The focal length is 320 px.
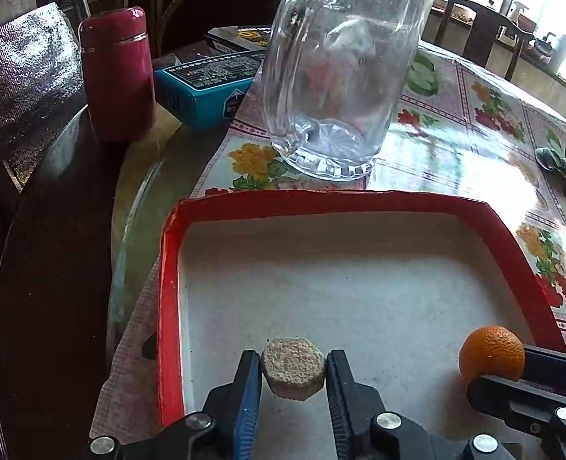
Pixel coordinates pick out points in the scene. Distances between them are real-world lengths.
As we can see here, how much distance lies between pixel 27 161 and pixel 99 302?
392 millimetres

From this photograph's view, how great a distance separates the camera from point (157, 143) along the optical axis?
0.944 feet

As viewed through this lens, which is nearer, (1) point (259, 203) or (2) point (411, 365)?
(2) point (411, 365)

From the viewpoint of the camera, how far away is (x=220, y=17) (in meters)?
1.354

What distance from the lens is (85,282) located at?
18.3 centimetres

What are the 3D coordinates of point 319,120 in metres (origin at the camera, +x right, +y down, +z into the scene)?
(0.023, -0.071, 0.198)

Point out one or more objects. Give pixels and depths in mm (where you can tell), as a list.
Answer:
- beige hexagonal chunk (294, 372): 110 mm
- clear glass mug (340, 76)
- maroon flask (118, 73): 238 mm
- blue box (204, 86): 238 mm
- red-rimmed tray (168, 269): 131 mm

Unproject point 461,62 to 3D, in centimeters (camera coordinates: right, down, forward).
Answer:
(25.0, -25.3, 36.9)

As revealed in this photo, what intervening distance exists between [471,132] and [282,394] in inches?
13.72

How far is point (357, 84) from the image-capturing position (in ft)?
0.590

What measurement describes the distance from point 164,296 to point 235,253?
53mm

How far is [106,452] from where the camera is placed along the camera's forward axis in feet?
0.185

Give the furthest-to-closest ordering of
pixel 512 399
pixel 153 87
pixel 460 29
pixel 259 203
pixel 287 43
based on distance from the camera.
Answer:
pixel 460 29 > pixel 153 87 > pixel 259 203 > pixel 287 43 > pixel 512 399

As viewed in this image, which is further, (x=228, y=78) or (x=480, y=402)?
(x=228, y=78)

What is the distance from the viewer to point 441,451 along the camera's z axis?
2.36 inches

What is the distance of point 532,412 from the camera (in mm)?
81

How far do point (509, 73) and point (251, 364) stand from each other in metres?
1.632

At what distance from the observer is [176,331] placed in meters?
0.121
